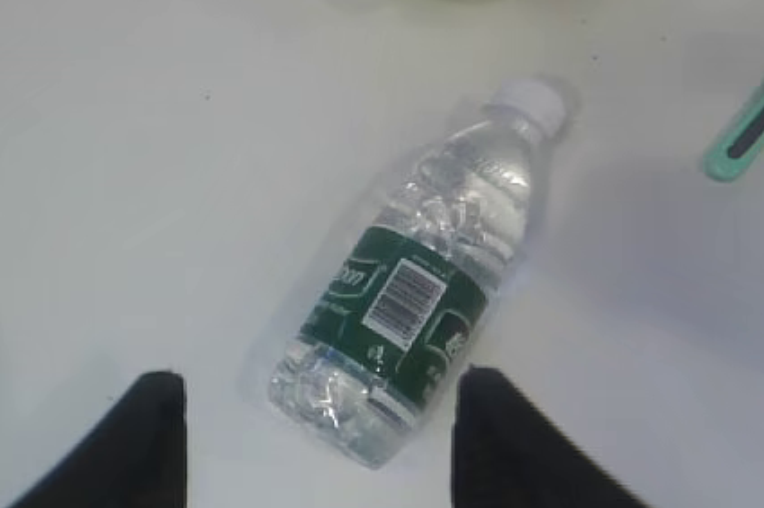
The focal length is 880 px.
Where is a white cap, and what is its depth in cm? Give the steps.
Position in the image: (538, 99)
Opposite edges: (503, 86), (565, 119)
Size in the image = sqrt((565 - 503)**2 + (119 - 86)**2) = 70 px
Physical size ~ 3.1 cm
Distance = focal length * physical size / size in the image = 880 * 3.1 / 70 = 39.0 cm
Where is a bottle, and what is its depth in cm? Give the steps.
Position in the image: (398, 315)
Opposite edges: (320, 436), (546, 84)
Size in the image = sqrt((546 - 320)**2 + (436 - 84)**2) = 418 px
Physical size ~ 17.8 cm
Distance = focal length * physical size / size in the image = 880 * 17.8 / 418 = 37.5 cm
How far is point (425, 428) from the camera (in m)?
0.380
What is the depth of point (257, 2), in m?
0.488
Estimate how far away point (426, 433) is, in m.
0.379
